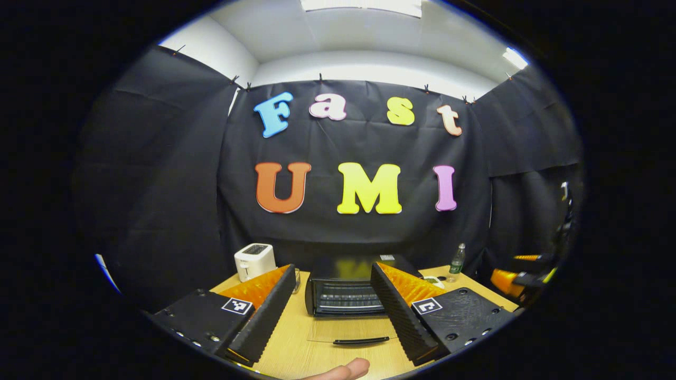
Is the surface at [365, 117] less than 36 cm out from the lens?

no

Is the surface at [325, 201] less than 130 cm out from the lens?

yes

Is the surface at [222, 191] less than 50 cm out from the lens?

no

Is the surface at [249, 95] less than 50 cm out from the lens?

no

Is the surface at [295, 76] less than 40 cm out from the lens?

no

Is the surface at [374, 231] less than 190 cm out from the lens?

yes

